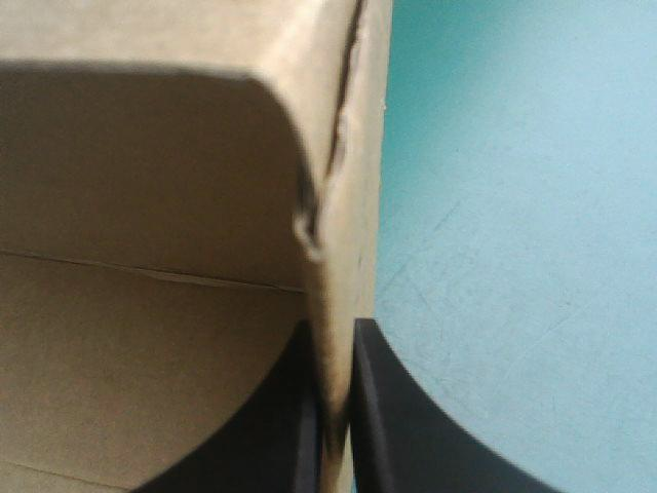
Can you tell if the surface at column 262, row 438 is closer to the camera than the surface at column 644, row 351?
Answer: yes
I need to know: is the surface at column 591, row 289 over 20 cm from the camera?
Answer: yes
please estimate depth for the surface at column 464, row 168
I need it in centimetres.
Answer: 31.3
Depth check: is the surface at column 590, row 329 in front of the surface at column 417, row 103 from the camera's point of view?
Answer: yes
